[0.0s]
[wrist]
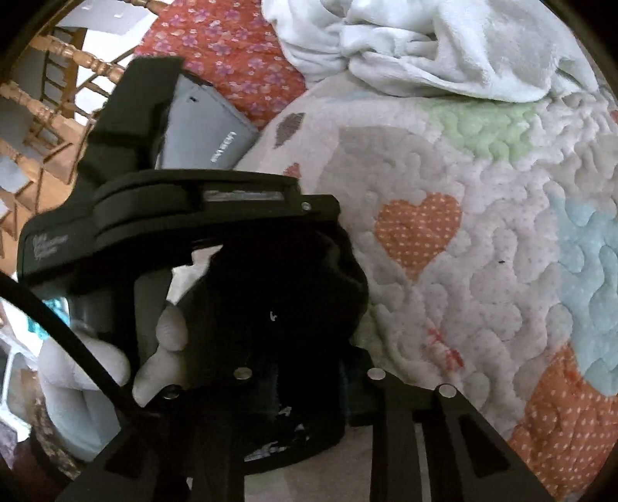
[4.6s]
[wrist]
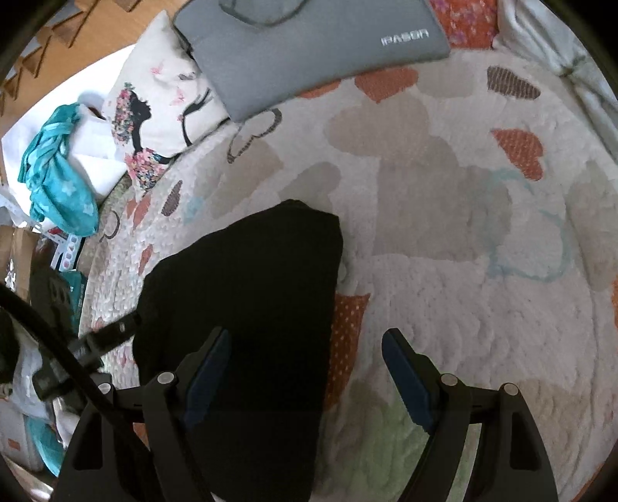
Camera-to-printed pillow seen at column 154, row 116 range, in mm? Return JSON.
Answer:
{"result_mm": 332}
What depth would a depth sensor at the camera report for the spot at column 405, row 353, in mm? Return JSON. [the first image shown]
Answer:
{"result_mm": 102}
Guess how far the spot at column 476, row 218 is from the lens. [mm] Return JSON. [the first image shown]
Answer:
{"result_mm": 98}
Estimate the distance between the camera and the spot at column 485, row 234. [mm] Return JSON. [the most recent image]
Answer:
{"result_mm": 126}
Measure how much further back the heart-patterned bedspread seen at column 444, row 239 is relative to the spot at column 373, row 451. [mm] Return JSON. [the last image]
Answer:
{"result_mm": 33}
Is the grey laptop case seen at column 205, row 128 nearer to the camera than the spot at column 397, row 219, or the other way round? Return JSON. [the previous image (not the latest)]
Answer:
{"result": "spot at column 397, row 219"}
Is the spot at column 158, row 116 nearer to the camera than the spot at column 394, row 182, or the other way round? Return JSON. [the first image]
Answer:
{"result": "spot at column 158, row 116"}
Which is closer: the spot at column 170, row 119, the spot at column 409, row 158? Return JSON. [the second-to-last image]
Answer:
{"result": "spot at column 409, row 158"}
